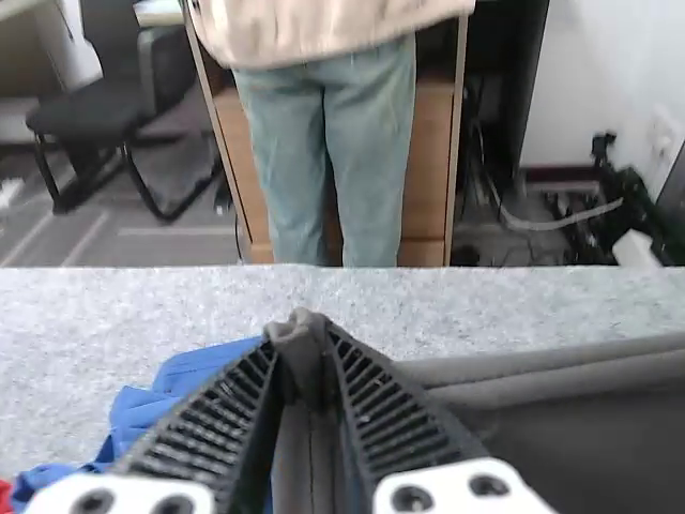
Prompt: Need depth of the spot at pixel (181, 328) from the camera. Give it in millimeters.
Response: It's 379 millimeters away.

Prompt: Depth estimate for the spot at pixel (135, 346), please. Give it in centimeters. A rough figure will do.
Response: Looks like 37 centimeters.

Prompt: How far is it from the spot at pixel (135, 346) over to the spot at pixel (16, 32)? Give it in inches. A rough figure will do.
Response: Roughly 78 inches.

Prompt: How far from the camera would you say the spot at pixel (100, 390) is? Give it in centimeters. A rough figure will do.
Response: I'd estimate 34 centimeters.

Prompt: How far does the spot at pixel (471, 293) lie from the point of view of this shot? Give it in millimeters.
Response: It's 378 millimeters away.

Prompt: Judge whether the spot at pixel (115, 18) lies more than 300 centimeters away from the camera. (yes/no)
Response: No

